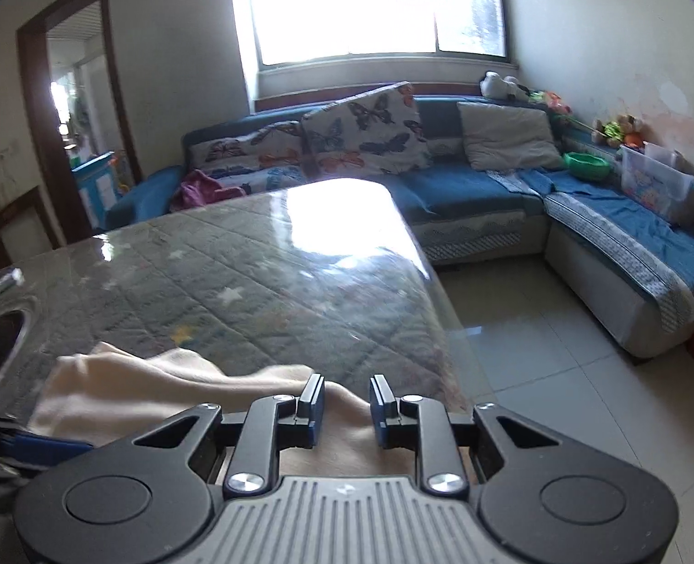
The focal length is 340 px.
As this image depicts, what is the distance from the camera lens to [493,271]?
1.406 m

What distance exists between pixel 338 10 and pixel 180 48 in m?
1.244

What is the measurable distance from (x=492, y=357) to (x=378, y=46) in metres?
2.354

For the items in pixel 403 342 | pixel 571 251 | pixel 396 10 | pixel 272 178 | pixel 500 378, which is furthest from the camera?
pixel 396 10

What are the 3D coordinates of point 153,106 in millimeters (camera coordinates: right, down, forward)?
(-1125, -1049, 1558)

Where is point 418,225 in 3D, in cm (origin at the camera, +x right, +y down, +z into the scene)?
(27.6, -22.3, 129.5)

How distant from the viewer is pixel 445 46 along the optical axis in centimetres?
215.0

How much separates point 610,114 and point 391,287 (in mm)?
2121

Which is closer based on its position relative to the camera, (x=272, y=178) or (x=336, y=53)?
(x=272, y=178)

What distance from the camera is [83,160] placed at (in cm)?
264.5

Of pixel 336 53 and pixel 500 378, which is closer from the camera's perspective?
pixel 500 378

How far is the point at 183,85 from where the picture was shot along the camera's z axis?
60.63 inches

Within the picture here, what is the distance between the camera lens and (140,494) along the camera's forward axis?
0.138 ft

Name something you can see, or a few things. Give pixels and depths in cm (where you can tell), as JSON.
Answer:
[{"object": "tiled floor", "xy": [551, 331], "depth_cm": 105.8}, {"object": "blue corner sofa", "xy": [620, 222], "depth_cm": 97.9}, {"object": "doorway", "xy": [79, 121]}, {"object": "cream garment", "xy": [163, 387], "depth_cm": 16.0}]

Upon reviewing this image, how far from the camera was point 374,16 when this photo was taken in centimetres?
199.6

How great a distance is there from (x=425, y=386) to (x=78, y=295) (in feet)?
1.360

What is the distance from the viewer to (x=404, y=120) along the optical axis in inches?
63.09

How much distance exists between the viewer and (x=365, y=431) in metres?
0.126
